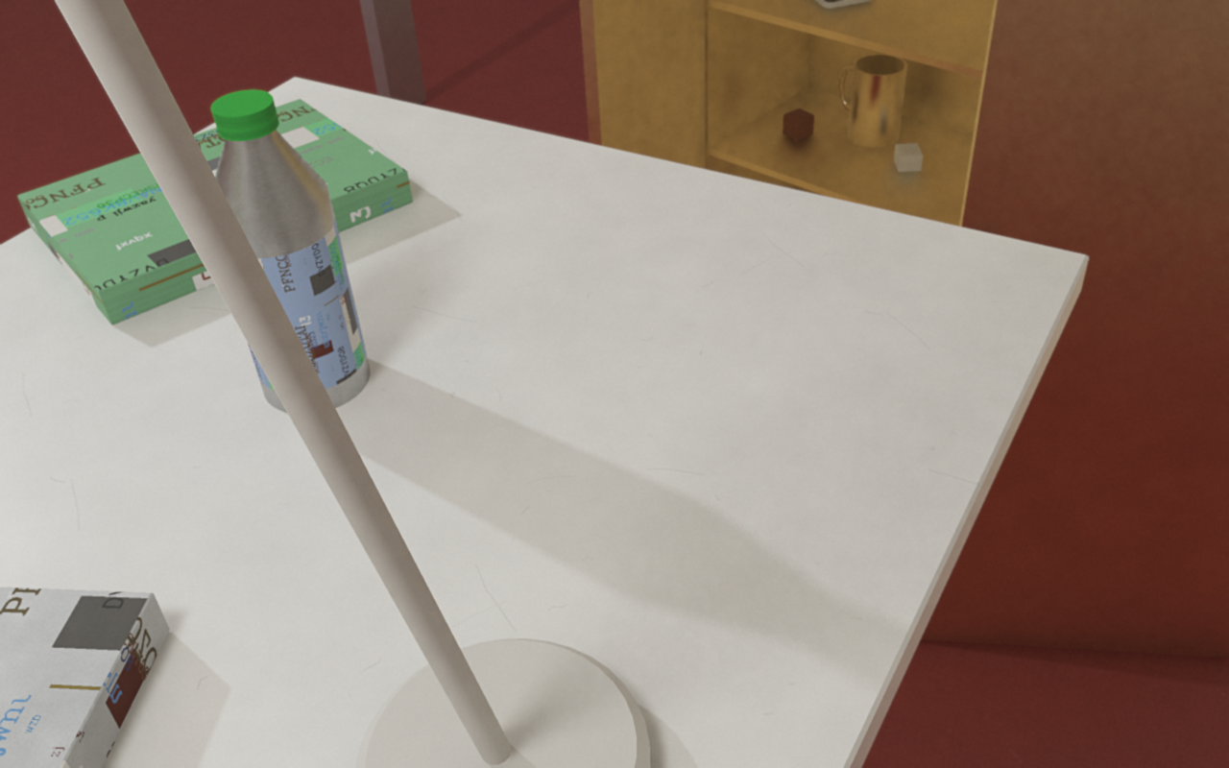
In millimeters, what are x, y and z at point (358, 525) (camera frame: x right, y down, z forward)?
(-77, 42, 349)

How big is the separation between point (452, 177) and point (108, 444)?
0.330 m

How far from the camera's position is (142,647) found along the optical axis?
511 mm

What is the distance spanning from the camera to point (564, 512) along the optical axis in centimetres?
58.4

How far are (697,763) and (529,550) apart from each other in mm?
141

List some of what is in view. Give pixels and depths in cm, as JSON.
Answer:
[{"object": "bottle", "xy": [292, 241], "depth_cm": 58.8}]

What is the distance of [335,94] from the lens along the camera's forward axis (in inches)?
38.84

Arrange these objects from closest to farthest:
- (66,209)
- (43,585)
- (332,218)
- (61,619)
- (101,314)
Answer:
(61,619) < (43,585) < (332,218) < (101,314) < (66,209)

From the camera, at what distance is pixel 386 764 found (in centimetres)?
45.5

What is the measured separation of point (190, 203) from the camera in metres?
0.266

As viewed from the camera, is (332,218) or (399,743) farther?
(332,218)

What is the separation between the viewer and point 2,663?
49.2 cm

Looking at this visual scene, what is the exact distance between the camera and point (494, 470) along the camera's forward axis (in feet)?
2.001

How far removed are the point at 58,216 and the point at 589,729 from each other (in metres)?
0.555

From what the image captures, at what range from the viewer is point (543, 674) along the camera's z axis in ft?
1.590

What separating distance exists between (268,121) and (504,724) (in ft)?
1.017

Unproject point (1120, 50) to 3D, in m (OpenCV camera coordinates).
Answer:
(0.448, -0.295, 1.027)

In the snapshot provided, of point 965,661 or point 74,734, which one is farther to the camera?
point 965,661
